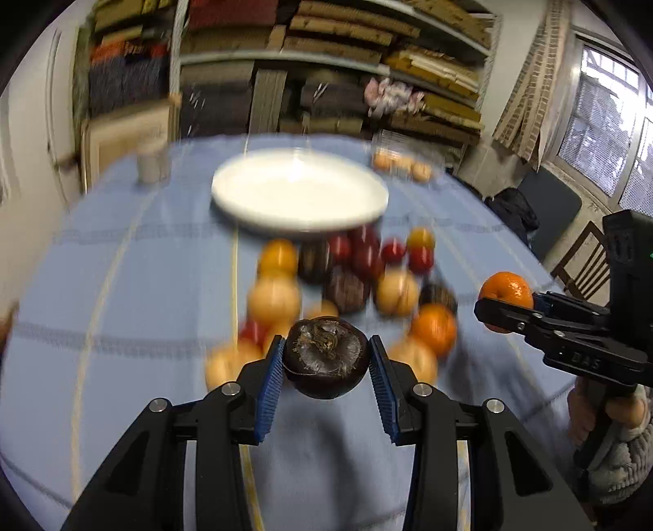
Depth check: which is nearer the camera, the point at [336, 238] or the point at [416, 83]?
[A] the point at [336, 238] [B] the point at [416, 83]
A
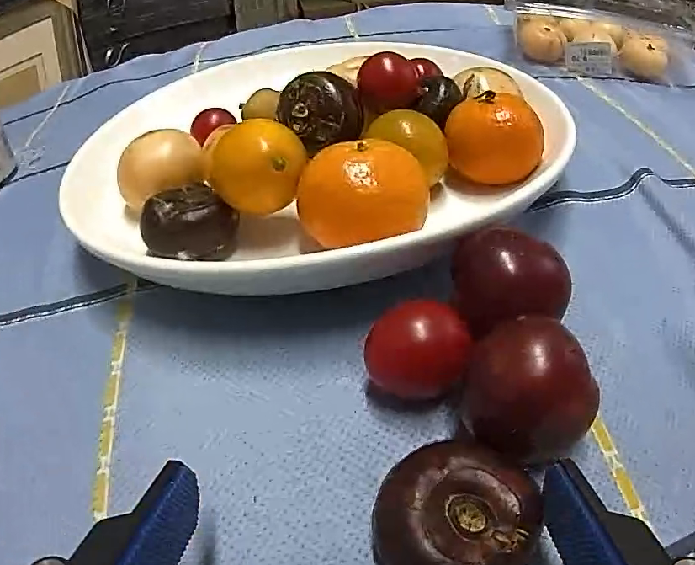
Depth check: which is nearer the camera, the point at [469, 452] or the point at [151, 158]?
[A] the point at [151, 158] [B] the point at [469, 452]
B
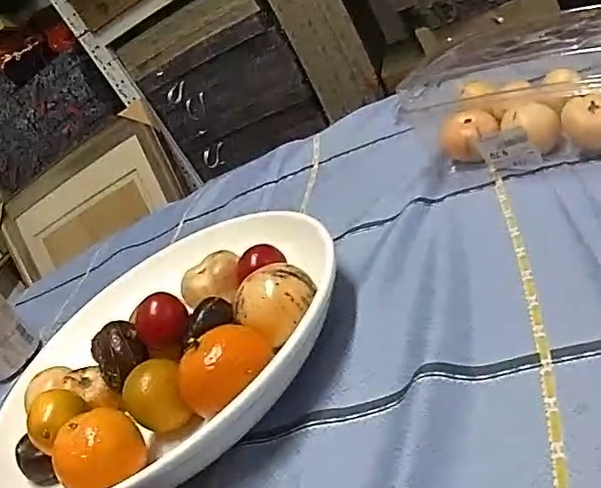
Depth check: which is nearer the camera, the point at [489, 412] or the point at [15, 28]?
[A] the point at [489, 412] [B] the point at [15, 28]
A
